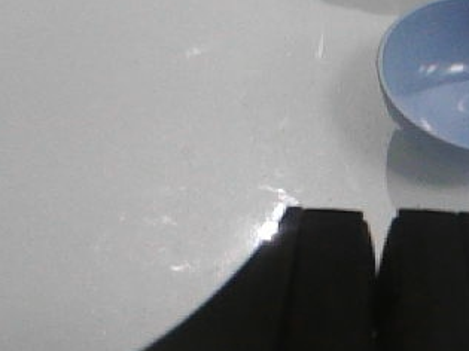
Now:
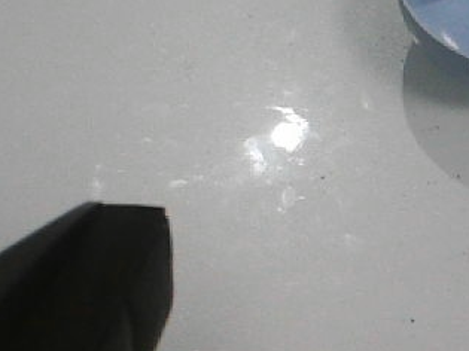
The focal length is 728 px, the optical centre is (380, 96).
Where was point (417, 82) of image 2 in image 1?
[400, 166]
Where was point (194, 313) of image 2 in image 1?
out of view
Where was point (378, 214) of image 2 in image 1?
hidden
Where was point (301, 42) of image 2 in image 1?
[293, 130]
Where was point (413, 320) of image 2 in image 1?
out of view
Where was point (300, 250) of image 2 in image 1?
hidden
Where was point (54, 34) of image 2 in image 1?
[66, 123]
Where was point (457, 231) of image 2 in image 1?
hidden
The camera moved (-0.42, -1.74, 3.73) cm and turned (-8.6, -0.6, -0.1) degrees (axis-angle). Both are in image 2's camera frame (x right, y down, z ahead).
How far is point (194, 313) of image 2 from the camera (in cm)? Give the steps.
In image 1: out of view, so can't triangulate
Depth by eye ≈ 34.1 cm
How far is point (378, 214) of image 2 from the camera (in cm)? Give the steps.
In image 1: hidden, so can't triangulate
Depth by eye ≈ 37.3 cm
